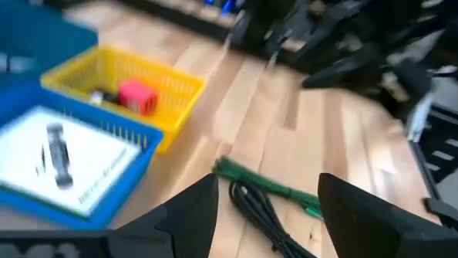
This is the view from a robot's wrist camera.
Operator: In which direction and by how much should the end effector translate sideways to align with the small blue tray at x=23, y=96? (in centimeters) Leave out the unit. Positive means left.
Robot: 23.5
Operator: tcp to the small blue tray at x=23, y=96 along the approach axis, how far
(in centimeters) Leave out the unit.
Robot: 15.0
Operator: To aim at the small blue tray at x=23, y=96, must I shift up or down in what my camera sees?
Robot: up
